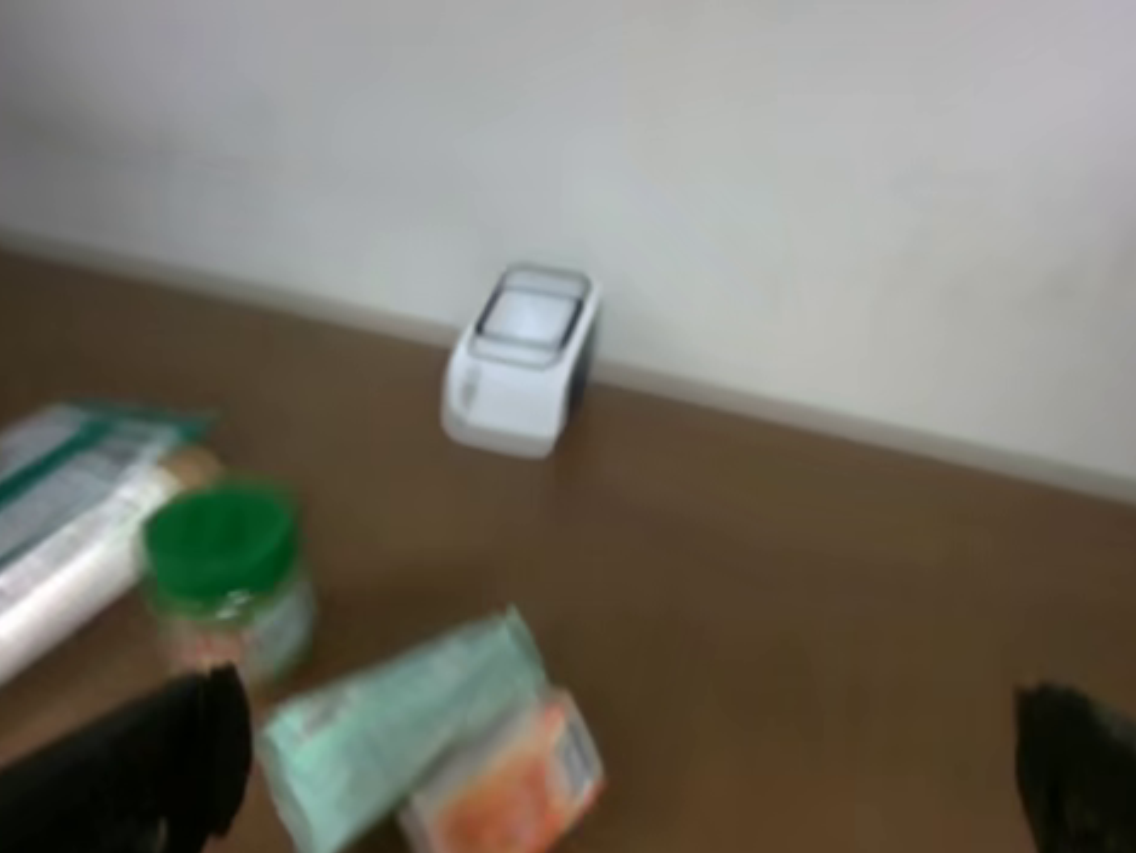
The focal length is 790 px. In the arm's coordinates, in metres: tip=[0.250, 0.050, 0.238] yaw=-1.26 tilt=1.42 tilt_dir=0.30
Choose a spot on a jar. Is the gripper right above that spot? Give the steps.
Jar: at (231, 602)
Spot straight below the gripper: below the image
Offset right in the image ≈ -0.165 m
Offset up in the image ≈ 0.194 m
Image right, in the arm's axes = (cos(yaw), sin(yaw)) = (cos(-1.26), sin(-1.26)) = (0.306, -0.952)
Image up, in the arm's axes = (-sin(yaw), cos(yaw)) = (0.952, 0.306)
Move = offset right × image right + offset up × image up = -0.165 × (0.306, -0.952) + 0.194 × (0.952, 0.306) = (0.134, 0.216) m
Target = tip + move = (0.250, 0.050) + (0.134, 0.216) = (0.384, 0.266) m
Distance to move = √(0.134² + 0.216²) = 0.254 m
Lined up (within 0.02 m)? 0.254 ≥ 0.02, so no
